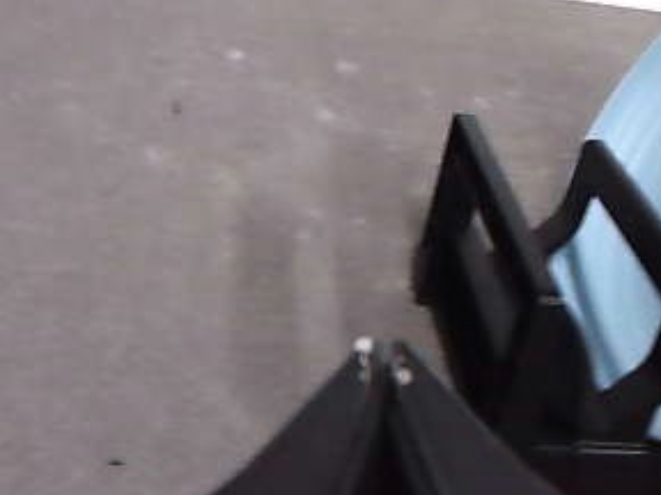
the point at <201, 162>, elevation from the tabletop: 0mm
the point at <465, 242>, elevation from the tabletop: 35mm
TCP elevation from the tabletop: 143mm
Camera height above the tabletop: 227mm
